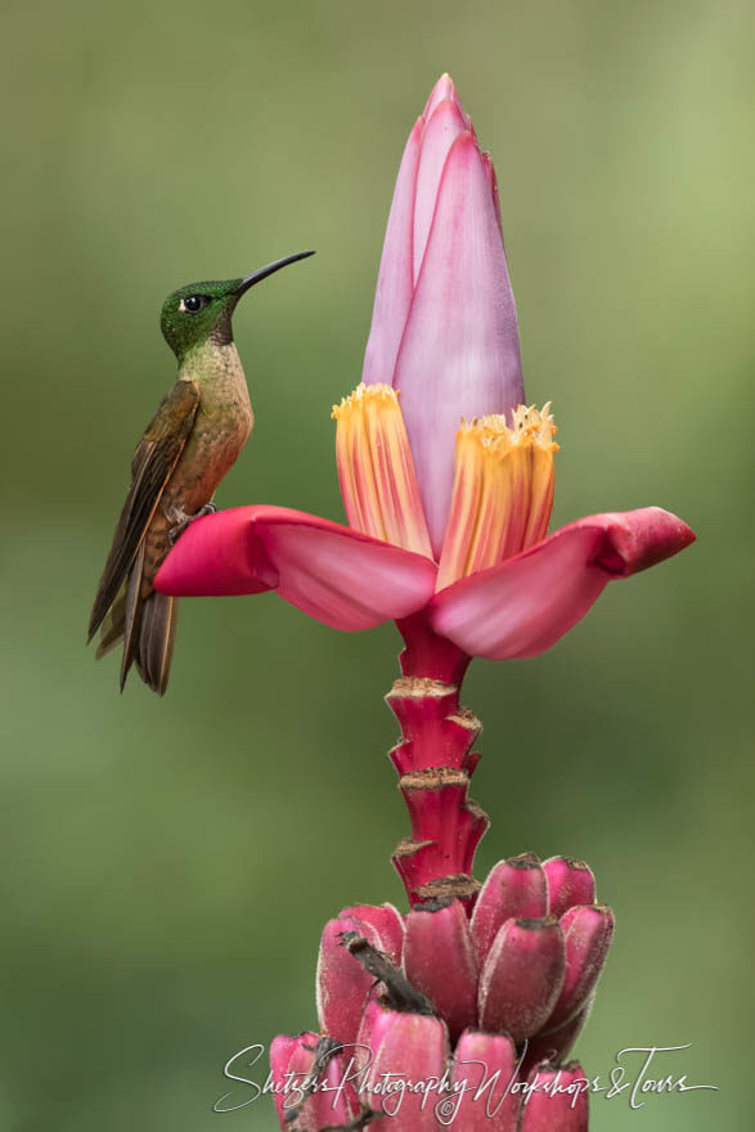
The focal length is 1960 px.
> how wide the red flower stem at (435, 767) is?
about 1.7cm
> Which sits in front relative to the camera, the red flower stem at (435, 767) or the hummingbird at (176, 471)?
the red flower stem
